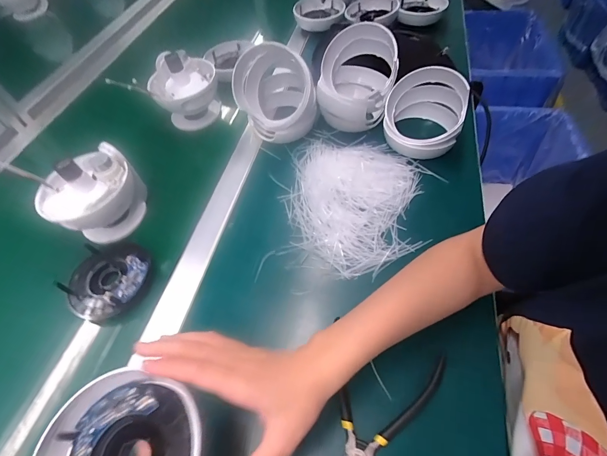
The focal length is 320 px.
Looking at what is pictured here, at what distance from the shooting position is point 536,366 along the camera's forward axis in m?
0.227

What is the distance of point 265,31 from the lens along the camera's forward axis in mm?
1649

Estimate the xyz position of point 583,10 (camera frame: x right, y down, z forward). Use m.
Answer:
(1.410, -1.096, 1.604)

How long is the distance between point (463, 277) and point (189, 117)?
0.528 metres

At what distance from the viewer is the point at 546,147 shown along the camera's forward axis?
2.656ft

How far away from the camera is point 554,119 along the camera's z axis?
768mm

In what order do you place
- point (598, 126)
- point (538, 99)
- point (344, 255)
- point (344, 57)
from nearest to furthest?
point (344, 255) < point (344, 57) < point (538, 99) < point (598, 126)

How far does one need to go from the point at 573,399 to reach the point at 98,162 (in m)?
0.518

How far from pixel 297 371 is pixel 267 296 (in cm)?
14.9

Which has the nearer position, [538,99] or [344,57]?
[344,57]

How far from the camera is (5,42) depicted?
917mm

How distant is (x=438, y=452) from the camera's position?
0.317 metres

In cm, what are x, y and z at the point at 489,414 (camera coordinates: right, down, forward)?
(18.9, 18.9, 32.4)

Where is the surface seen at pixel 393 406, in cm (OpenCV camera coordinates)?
(9.1, 18.0, 32.3)

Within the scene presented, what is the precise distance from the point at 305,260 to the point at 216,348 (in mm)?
181

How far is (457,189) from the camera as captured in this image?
468mm

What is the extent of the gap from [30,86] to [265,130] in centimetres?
96.2

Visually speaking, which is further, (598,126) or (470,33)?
(598,126)

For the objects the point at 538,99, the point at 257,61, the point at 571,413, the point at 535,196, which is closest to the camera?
the point at 571,413

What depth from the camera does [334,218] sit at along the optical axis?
43.3 centimetres

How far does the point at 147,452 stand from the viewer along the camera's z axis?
0.800ft

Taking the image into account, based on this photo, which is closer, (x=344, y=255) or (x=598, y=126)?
(x=344, y=255)

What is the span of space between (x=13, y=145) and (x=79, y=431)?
630mm
